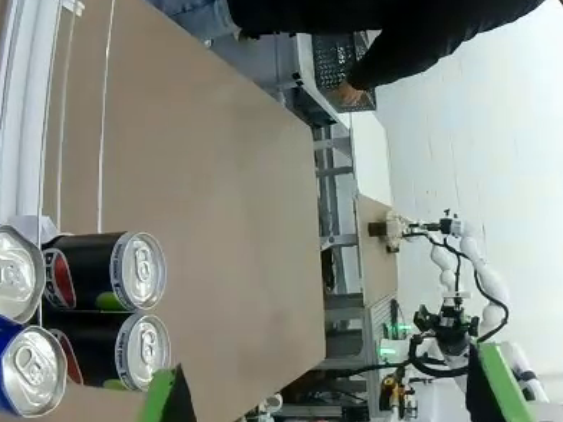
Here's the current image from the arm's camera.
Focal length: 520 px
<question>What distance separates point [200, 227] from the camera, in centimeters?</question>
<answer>74 centimeters</answer>
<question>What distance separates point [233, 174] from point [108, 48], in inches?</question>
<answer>14 inches</answer>
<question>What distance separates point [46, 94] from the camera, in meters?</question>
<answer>0.46 meters</answer>
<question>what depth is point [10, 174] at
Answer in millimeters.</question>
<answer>410 millimeters</answer>
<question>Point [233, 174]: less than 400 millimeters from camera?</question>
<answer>nope</answer>
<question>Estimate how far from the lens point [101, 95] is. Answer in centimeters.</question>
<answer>55 centimeters</answer>
